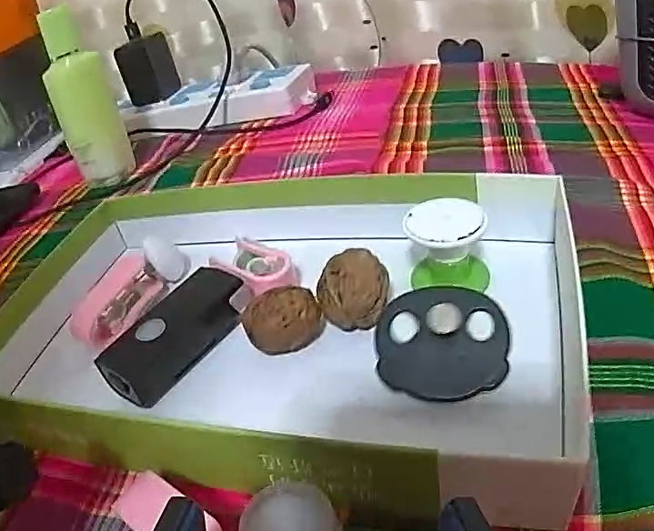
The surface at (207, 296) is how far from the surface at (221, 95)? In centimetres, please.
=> 28.1 cm.
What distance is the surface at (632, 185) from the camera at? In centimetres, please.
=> 27.7 cm.
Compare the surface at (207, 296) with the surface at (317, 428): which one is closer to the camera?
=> The surface at (317, 428).
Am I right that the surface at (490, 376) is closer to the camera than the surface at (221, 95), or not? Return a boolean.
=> True
